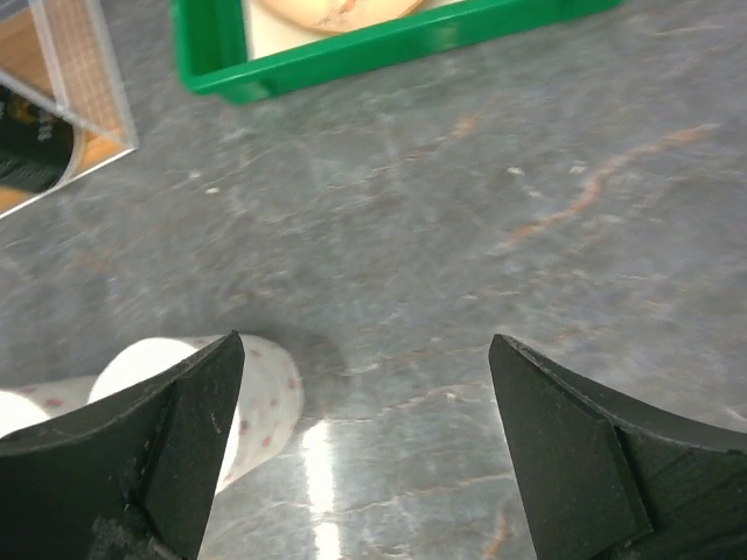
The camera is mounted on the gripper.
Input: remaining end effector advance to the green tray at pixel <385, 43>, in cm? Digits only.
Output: 28.7
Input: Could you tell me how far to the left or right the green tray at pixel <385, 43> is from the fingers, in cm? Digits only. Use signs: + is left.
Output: -1.5
